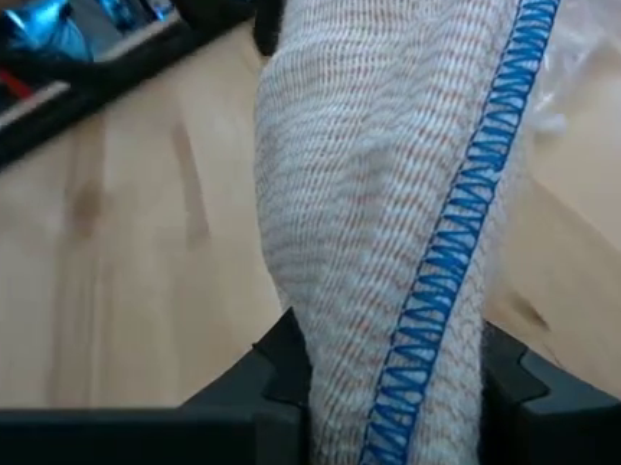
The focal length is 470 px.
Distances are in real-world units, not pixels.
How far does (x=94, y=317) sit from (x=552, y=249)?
0.297 meters

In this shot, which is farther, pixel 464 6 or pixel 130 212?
pixel 130 212

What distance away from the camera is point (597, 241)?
209 mm

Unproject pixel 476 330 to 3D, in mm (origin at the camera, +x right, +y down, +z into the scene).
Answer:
(24, 14, 66)

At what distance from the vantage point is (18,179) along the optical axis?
552mm

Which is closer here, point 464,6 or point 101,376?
point 464,6

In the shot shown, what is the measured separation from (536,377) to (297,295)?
4.0cm

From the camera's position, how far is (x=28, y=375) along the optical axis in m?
0.329

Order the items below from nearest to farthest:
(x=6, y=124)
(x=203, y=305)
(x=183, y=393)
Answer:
(x=183, y=393) < (x=203, y=305) < (x=6, y=124)

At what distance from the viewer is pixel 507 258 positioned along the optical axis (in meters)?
0.224

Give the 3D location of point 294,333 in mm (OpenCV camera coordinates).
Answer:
(-3, 17, 81)

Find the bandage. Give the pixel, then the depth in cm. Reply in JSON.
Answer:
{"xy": [389, 192], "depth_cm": 6.8}

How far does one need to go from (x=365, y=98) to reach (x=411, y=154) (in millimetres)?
18

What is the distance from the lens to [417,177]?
0.067 metres

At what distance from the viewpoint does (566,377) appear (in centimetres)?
6.4

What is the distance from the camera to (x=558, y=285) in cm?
20.5

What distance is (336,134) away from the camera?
81 millimetres

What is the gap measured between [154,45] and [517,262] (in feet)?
1.676
